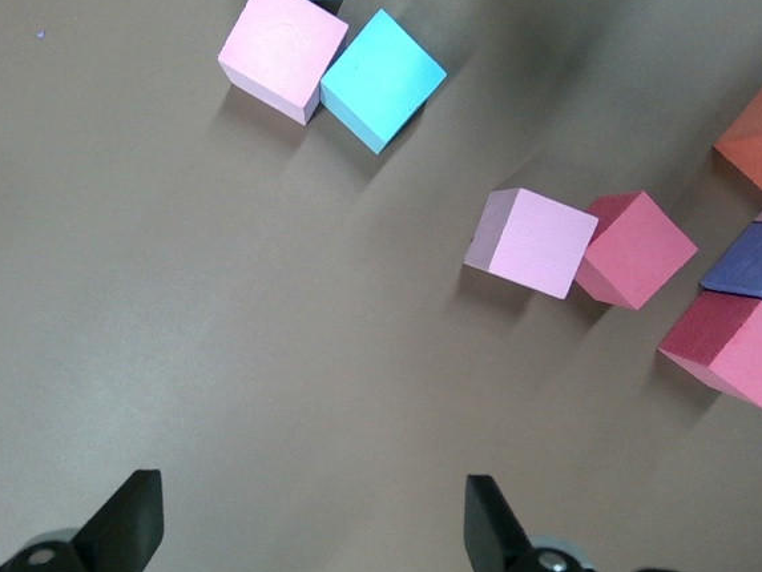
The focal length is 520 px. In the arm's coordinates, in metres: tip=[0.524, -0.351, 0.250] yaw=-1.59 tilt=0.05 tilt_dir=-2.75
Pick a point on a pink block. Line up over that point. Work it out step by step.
Pink block: at (282, 44)
Spot straight below the gripper: (328, 342)
Gap right in the picture ≈ -0.023 m
Gap up in the picture ≈ 0.207 m
Picture right, in the arm's axes = (cos(yaw), sin(yaw)) = (cos(-1.59), sin(-1.59)) = (-0.019, -1.000)
Picture up, in the arm's axes = (-sin(yaw), cos(yaw)) = (1.000, -0.019)
Move = gap right × picture right + gap up × picture up = -0.023 × (-0.019, -1.000) + 0.207 × (1.000, -0.019) = (0.207, 0.019) m
Target = tip + move = (0.524, -0.351) + (0.207, 0.019) = (0.731, -0.332) m
Distance to move = √(0.207² + 0.019²) = 0.208 m
Lined up before the move (within 0.02 m)? 0.208 ≥ 0.02, so no
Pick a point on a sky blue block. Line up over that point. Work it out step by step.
Sky blue block: at (386, 75)
Spot straight below the gripper: (328, 342)
Gap right in the picture ≈ 0.042 m
Gap up in the picture ≈ 0.187 m
Picture right, in the arm's axes = (cos(yaw), sin(yaw)) = (cos(-1.59), sin(-1.59)) = (-0.019, -1.000)
Picture up, in the arm's axes = (-sin(yaw), cos(yaw)) = (1.000, -0.019)
Move = gap right × picture right + gap up × picture up = 0.042 × (-0.019, -1.000) + 0.187 × (1.000, -0.019) = (0.186, -0.046) m
Target = tip + move = (0.524, -0.351) + (0.186, -0.046) = (0.710, -0.397) m
Distance to move = √(0.186² + (-0.046)²) = 0.192 m
Lined up before the move (within 0.02 m)? 0.192 ≥ 0.02, so no
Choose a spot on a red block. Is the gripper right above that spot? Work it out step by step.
Red block: at (720, 339)
Spot straight below the gripper: (328, 342)
Gap right in the picture ≈ 0.288 m
Gap up in the picture ≈ 0.004 m
Picture right, in the arm's axes = (cos(yaw), sin(yaw)) = (cos(-1.59), sin(-1.59)) = (-0.019, -1.000)
Picture up, in the arm's axes = (-sin(yaw), cos(yaw)) = (1.000, -0.019)
Move = gap right × picture right + gap up × picture up = 0.288 × (-0.019, -1.000) + 0.004 × (1.000, -0.019) = (-0.001, -0.288) m
Target = tip + move = (0.524, -0.351) + (-0.001, -0.288) = (0.523, -0.639) m
Distance to move = √((-0.001)² + (-0.288)²) = 0.288 m
Lined up (within 0.02 m)? 0.288 ≥ 0.02, so no
